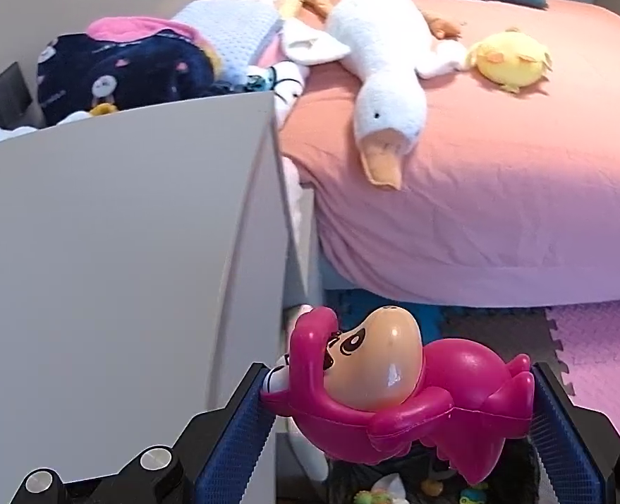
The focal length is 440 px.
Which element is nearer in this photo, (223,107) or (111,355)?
(111,355)

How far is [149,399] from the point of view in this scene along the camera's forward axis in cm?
19.7

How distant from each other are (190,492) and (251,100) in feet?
1.218

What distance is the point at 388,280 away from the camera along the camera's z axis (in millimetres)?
960

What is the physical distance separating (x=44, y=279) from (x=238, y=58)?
710 mm

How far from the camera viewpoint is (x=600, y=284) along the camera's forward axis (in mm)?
939

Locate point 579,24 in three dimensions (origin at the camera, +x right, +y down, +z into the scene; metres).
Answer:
(1.057, -0.981, 1.374)

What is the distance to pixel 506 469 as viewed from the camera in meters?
0.678

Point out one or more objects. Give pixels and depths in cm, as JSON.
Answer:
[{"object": "grey cabinet", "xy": [82, 282], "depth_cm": 25.5}]

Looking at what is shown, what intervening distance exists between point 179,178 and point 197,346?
14.8cm

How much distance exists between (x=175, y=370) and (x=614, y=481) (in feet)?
0.640

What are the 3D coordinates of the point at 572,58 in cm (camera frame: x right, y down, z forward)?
(80.1, -64.0, 110.8)

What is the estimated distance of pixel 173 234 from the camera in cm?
27.4

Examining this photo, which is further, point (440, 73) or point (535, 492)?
point (440, 73)

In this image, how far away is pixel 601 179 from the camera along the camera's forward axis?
761 millimetres

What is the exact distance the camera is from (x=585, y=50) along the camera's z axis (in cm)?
116.5

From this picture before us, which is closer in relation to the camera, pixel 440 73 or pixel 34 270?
pixel 34 270

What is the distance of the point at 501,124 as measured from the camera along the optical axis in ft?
2.778
